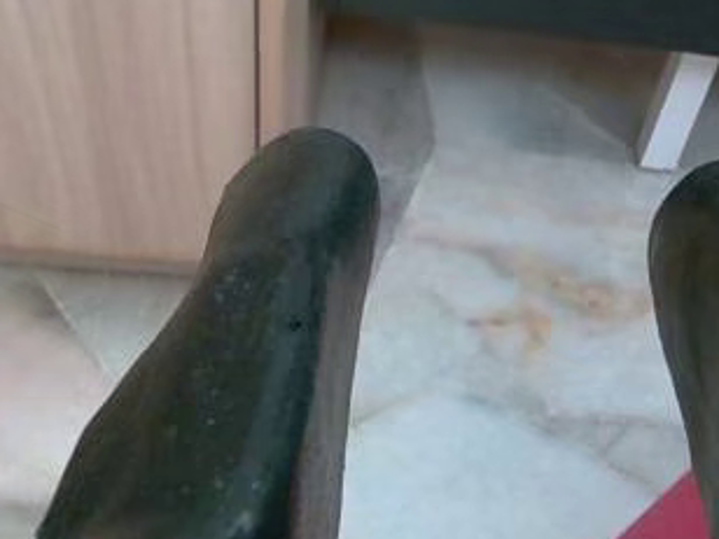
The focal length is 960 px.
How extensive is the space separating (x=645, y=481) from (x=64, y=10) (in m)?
0.552

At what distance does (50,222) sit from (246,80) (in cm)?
21.6

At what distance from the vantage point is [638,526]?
0.574 meters

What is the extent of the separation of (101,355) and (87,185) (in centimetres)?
17.0

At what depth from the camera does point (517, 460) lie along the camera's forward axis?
76.2 centimetres

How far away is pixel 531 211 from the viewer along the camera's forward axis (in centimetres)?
94.1

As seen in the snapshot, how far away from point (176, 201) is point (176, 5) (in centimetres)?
17.4

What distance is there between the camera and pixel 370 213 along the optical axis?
10.2cm

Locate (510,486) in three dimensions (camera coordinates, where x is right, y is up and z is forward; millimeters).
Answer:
(117, -166, 747)

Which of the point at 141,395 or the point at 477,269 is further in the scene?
the point at 477,269

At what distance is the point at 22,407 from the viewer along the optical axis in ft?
2.504

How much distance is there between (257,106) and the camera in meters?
0.617

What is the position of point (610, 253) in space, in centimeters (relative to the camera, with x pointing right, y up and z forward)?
(24.6, 1.7, 91.2)

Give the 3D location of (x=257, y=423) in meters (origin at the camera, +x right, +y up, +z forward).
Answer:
(-0.006, -0.009, 0.062)

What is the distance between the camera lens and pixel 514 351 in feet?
2.723

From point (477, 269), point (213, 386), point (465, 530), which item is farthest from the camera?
point (477, 269)

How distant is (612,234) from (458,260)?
0.541 feet

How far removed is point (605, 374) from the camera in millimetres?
821

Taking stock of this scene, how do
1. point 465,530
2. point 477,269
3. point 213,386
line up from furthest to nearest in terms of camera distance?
point 477,269
point 465,530
point 213,386

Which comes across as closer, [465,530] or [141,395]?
[141,395]

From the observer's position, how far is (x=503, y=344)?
83.2 cm

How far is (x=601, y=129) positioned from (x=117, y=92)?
59.8 centimetres
